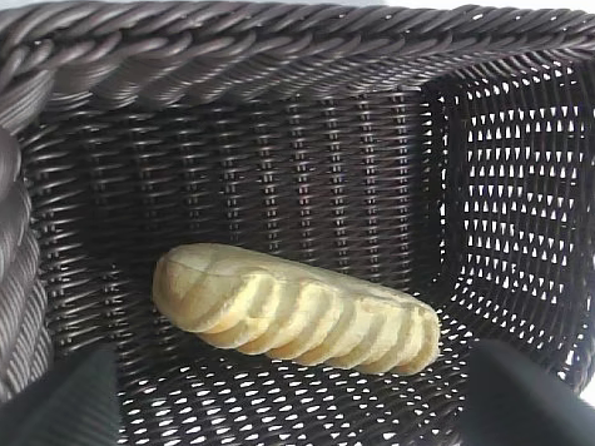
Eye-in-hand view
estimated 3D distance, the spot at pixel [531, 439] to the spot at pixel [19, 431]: 7.3 centimetres.
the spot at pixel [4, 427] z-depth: 8.4 centimetres.
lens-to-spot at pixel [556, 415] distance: 9.4 centimetres.
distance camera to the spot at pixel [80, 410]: 9.7 centimetres.
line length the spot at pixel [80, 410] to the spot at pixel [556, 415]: 7.0 centimetres.
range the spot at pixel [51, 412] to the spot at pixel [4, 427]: 0.6 centimetres.
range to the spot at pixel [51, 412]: 8.8 centimetres.
